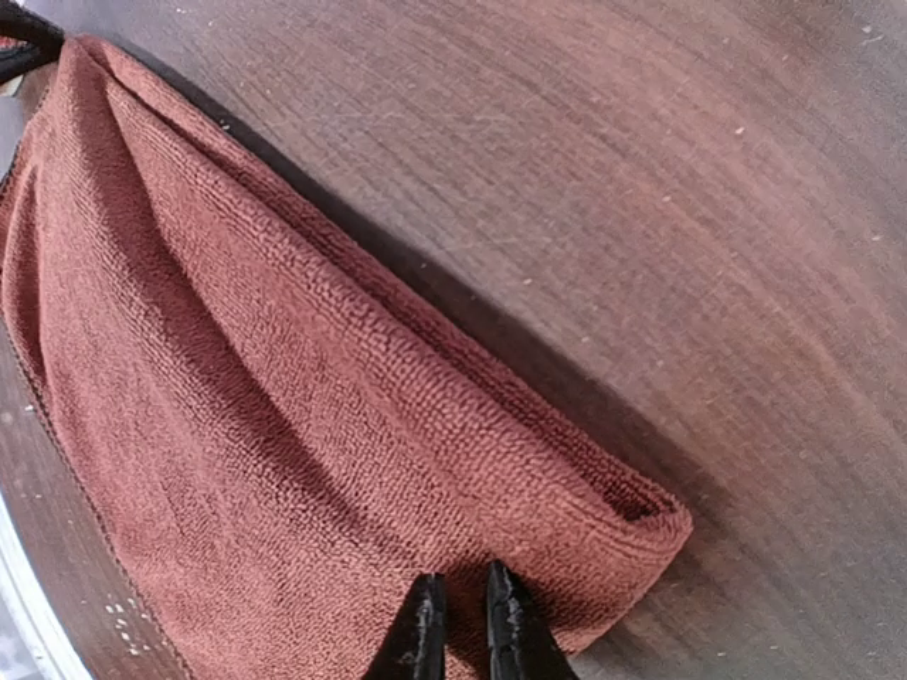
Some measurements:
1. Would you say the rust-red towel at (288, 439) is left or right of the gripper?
left
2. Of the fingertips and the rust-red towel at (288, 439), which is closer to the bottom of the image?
the fingertips
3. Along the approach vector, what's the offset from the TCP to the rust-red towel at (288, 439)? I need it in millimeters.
28
